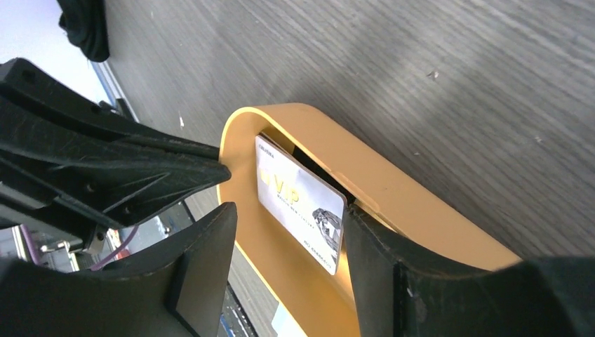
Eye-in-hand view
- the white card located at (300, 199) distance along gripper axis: 0.019 m
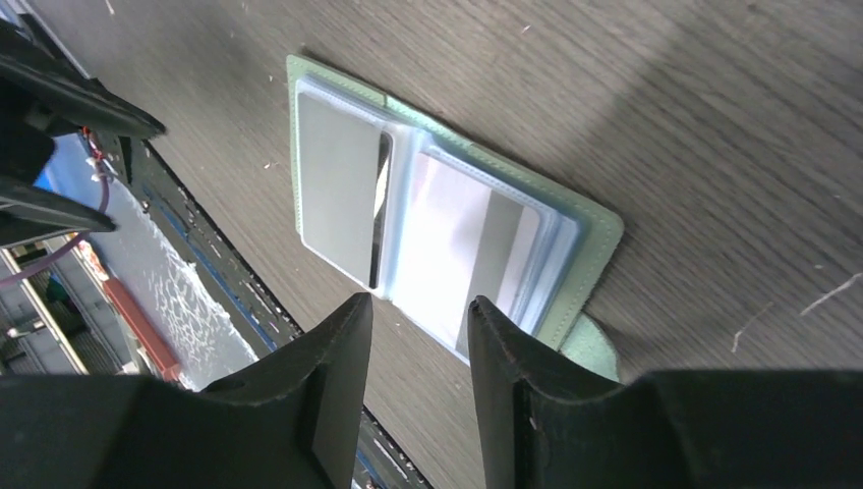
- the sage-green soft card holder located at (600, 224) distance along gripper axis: 0.012 m
